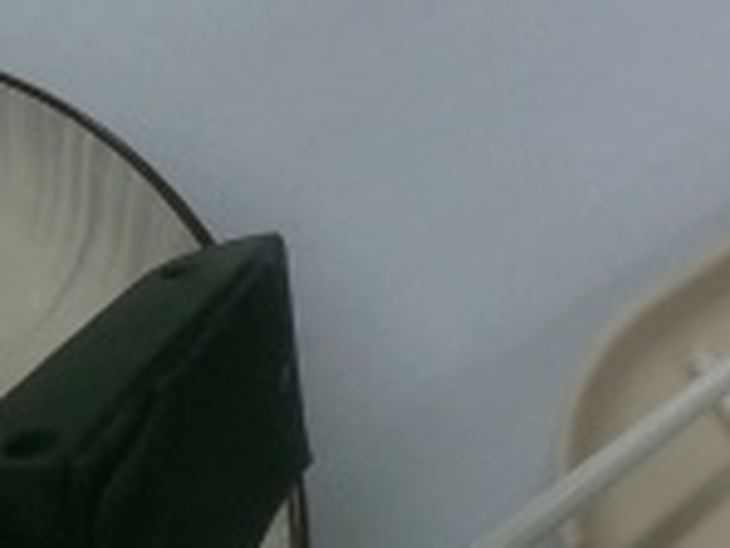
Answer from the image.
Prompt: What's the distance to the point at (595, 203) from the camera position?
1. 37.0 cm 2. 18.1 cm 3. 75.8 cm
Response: 2

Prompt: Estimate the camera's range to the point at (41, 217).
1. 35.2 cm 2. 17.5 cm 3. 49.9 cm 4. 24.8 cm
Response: 2

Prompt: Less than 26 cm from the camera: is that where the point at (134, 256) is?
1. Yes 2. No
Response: 1

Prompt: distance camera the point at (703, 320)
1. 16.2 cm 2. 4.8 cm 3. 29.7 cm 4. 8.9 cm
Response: 1

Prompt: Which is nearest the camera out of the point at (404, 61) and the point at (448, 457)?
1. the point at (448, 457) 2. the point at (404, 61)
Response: 1

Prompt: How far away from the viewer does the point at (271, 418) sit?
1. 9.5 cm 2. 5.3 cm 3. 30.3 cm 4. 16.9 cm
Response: 1

